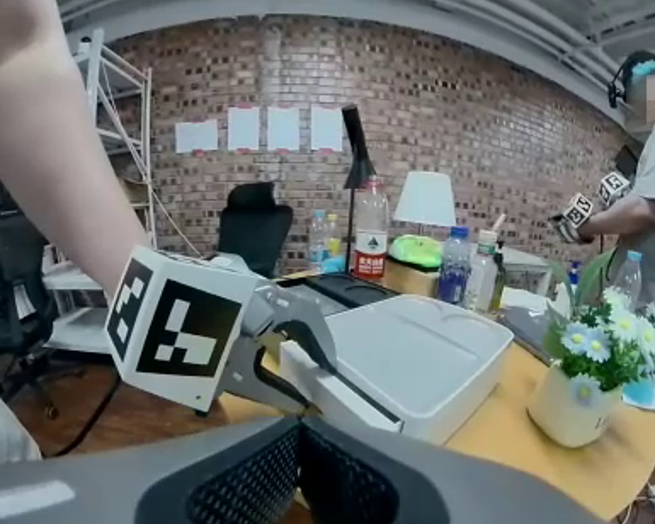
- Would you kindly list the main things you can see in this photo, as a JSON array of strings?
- ["brick wall", "sheets of paper", "office chair", "lamp with a white shade", "bottles", "pale plastic bin", "potted flowers", "gripper with a black-and-white marker cube", "person's arm", "table", "white metal rack"]
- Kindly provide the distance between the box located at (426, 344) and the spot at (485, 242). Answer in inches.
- 14.7 inches
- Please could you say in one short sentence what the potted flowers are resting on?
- The potted flowers are on the table.
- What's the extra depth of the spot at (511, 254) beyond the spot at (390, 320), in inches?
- 47.3 inches
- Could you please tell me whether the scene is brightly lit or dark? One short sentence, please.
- The scene is brightly lit.
